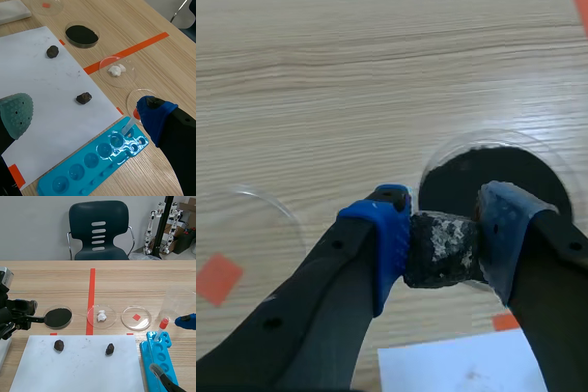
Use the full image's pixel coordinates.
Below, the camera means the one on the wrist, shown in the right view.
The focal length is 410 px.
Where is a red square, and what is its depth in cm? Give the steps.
Pixel: (198, 281)
Edges: (202, 297), (229, 261)
Size in the image = √((229 - 202)² + (297 - 261)²) = 45 px
Physical size ≈ 2.1 cm
Distance = focal length × physical size / size in the image = 410 × 2.1 / 45 = 19.1 cm
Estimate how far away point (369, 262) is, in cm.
11.4
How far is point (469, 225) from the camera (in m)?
0.137
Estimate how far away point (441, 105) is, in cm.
24.8
